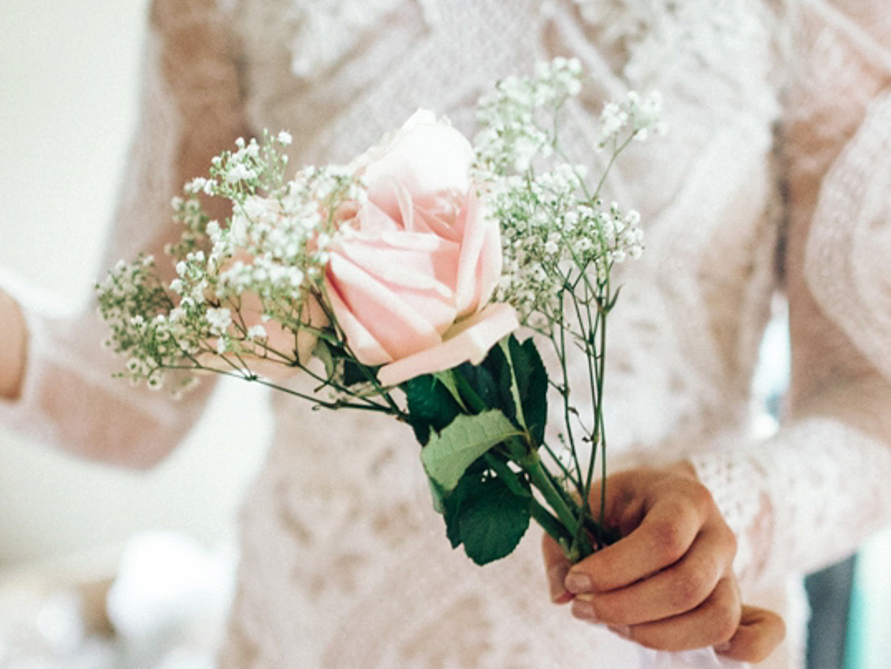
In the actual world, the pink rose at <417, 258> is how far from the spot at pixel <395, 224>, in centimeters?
Approximately 2 cm.

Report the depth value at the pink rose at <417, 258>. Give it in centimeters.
Approximately 46 cm.

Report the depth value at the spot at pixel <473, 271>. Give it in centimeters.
Approximately 46 cm.

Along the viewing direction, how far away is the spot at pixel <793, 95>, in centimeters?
Approximately 64 cm.

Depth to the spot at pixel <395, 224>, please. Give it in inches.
Approximately 18 in.

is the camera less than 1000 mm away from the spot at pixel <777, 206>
Yes.

